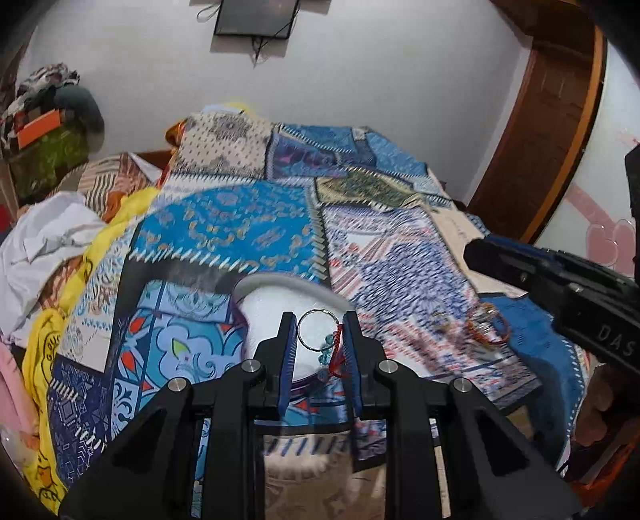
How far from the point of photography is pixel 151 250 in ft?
0.695

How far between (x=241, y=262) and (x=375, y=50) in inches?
60.08

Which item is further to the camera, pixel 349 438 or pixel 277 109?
pixel 277 109

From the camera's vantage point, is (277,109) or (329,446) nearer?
(329,446)

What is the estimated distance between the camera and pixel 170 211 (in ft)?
0.806

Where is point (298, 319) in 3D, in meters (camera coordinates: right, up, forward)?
(-0.017, -0.048, 0.189)

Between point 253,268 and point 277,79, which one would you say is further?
point 277,79

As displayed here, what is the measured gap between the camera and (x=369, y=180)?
50.5 centimetres

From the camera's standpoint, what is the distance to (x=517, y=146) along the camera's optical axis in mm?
1377

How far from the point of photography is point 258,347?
0.294 feet

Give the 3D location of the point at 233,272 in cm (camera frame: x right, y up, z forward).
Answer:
(-8.3, -1.4, 22.5)

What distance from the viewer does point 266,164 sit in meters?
0.538

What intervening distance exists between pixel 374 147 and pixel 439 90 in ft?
3.810

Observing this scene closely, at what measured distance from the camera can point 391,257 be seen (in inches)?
10.97

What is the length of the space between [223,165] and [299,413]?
49.5 centimetres

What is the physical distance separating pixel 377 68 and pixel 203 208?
4.820 feet

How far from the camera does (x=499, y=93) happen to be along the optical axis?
4.247 feet

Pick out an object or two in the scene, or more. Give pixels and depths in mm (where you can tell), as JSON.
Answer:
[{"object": "thin bright metal ring", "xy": [319, 334]}, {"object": "white round bowl", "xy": [267, 309], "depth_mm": 190}]
